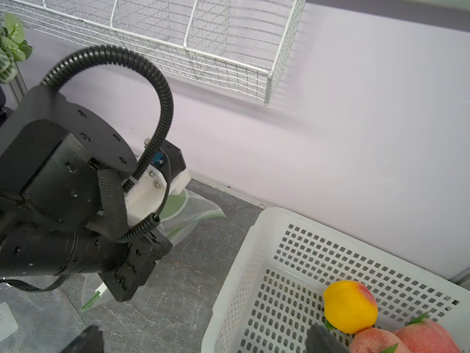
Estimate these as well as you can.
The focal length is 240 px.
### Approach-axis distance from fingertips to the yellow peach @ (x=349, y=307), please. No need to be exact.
0.19 m from the fingertips.

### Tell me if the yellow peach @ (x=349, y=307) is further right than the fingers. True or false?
True

